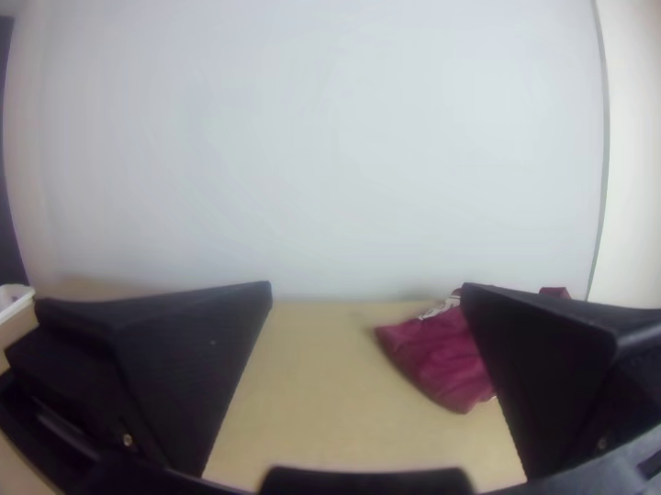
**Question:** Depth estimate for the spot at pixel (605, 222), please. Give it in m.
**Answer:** Approx. 0.569m

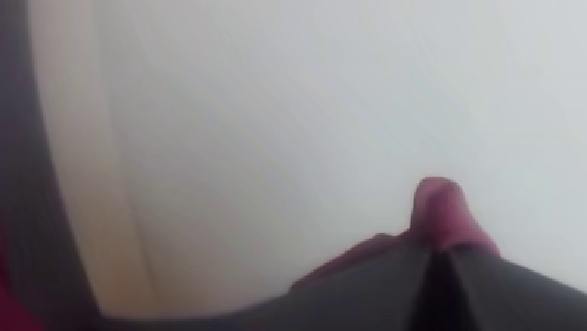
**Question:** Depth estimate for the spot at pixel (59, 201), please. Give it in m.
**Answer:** Approx. 1.726m

